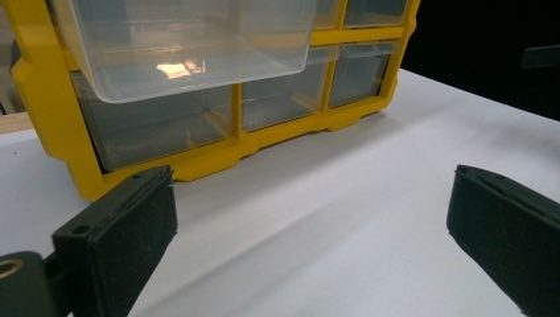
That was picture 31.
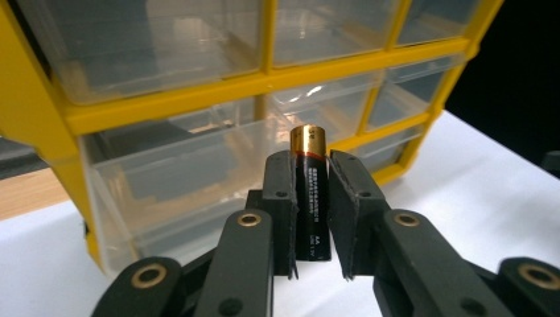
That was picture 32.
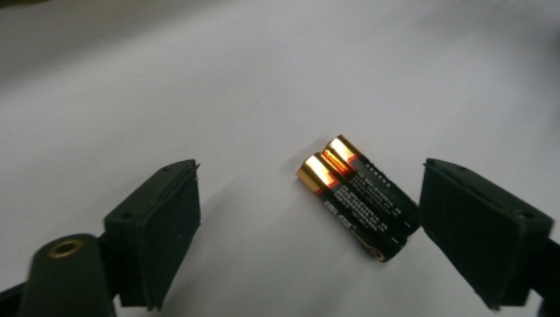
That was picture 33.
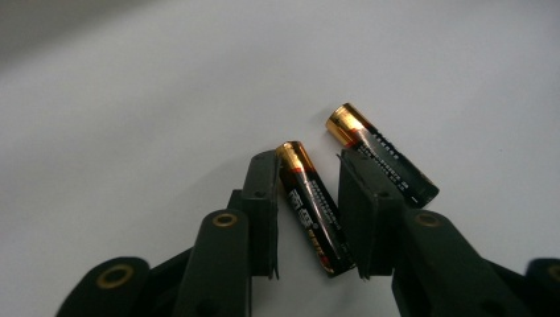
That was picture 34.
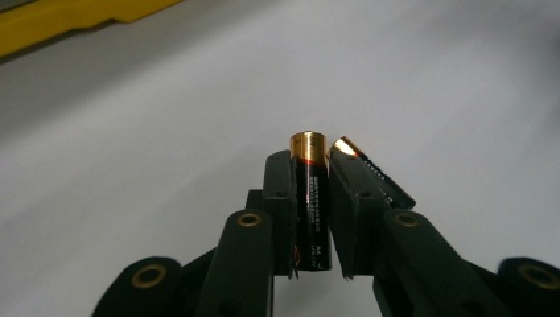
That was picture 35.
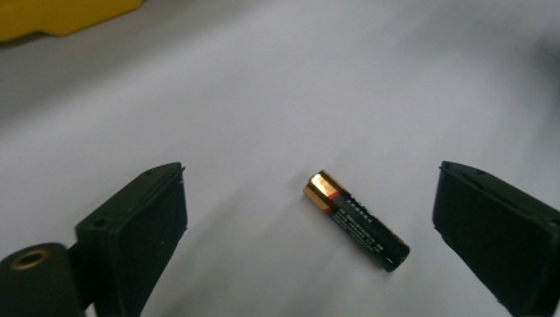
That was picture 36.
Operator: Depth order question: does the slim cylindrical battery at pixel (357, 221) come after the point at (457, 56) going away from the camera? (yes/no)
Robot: no
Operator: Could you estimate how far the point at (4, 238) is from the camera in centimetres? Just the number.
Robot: 10.9
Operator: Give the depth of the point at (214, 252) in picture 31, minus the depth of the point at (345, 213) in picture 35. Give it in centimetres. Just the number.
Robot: 12.1
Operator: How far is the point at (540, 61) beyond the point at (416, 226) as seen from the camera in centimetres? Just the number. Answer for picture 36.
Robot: 7.6
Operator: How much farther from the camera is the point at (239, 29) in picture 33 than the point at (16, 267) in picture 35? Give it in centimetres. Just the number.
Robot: 4.4
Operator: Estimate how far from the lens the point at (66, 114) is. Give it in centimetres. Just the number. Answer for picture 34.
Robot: 12.3
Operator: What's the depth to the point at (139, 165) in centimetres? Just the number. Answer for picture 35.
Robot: 14.8
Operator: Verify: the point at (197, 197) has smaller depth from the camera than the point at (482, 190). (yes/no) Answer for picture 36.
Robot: no
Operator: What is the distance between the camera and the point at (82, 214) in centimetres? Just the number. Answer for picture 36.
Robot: 11.7
